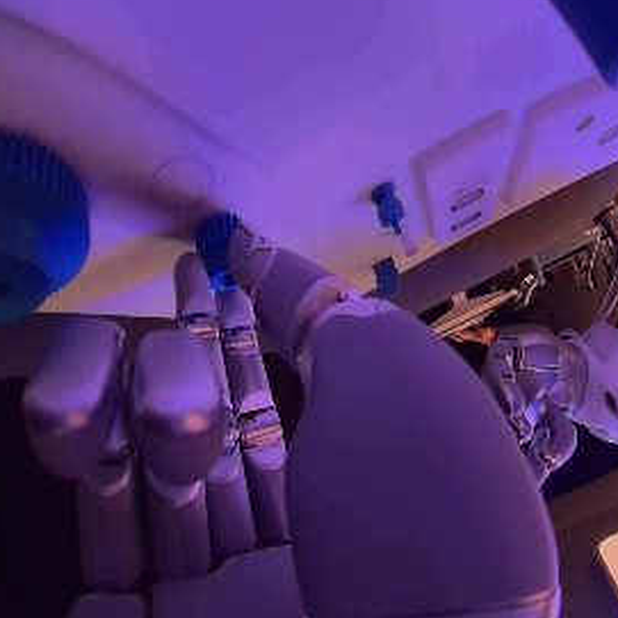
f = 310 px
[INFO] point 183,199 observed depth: 105 mm
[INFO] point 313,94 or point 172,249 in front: Point 313,94
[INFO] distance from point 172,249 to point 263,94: 72 mm
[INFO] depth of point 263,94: 80 mm
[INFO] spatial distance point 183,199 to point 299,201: 53 mm
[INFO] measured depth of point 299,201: 138 mm
